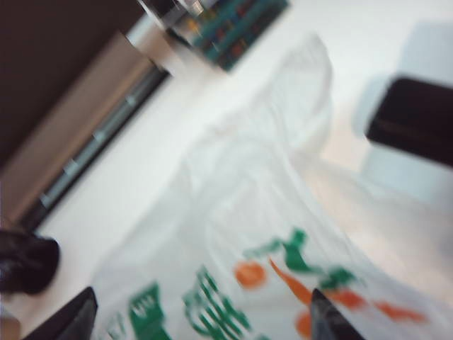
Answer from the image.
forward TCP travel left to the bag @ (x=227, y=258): 18.1 cm
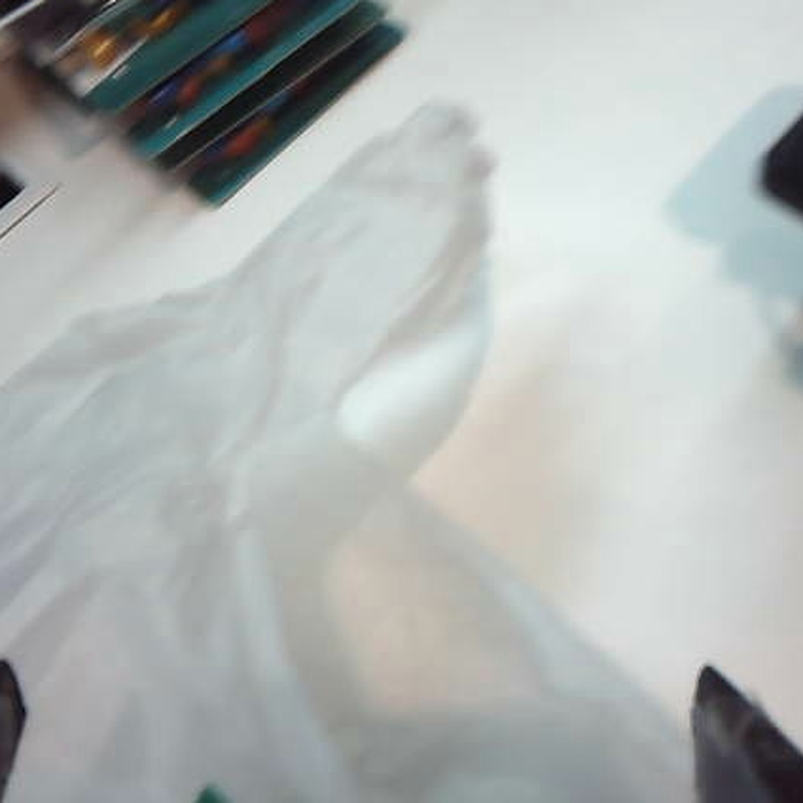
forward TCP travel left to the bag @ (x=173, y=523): 6.1 cm
